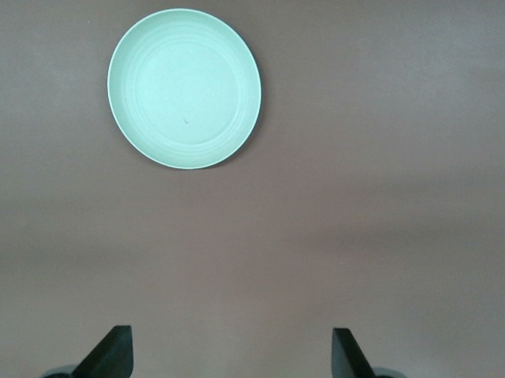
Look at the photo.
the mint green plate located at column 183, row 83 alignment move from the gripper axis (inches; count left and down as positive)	3.9, -8.4
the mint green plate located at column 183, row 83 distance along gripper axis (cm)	38.2
